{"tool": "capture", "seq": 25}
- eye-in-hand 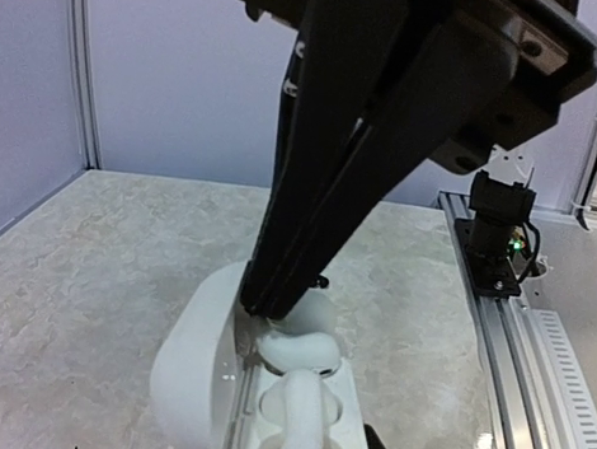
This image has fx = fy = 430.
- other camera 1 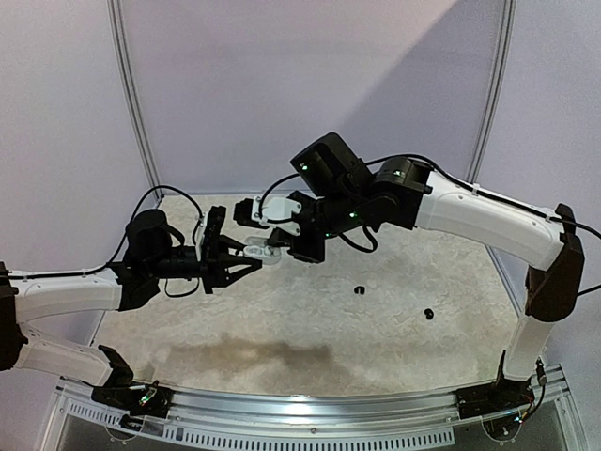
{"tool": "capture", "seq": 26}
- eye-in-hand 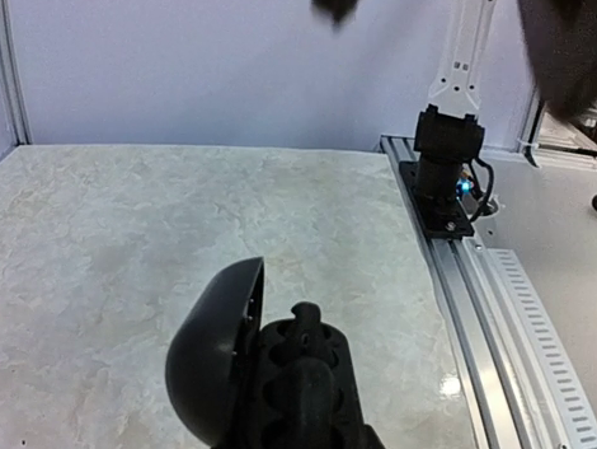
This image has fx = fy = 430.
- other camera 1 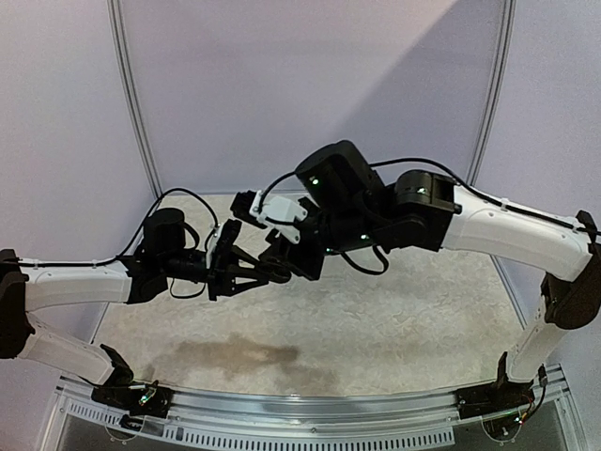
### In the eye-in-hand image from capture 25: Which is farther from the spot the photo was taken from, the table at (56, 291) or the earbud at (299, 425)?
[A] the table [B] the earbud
[A] the table

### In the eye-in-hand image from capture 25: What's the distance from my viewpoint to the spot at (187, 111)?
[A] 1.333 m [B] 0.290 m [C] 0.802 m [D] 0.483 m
[C] 0.802 m

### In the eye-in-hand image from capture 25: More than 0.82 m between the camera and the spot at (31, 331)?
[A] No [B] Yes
[A] No

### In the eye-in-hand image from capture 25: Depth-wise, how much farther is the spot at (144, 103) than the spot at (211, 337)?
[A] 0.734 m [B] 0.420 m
[A] 0.734 m

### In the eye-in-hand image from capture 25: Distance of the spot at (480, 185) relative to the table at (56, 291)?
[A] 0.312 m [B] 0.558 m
[B] 0.558 m

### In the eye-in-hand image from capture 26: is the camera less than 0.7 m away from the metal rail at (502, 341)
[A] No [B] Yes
[B] Yes

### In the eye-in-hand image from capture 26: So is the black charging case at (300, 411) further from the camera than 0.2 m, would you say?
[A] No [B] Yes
[A] No

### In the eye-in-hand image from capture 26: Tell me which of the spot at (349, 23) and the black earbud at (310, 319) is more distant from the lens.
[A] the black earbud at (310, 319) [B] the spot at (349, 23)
[B] the spot at (349, 23)

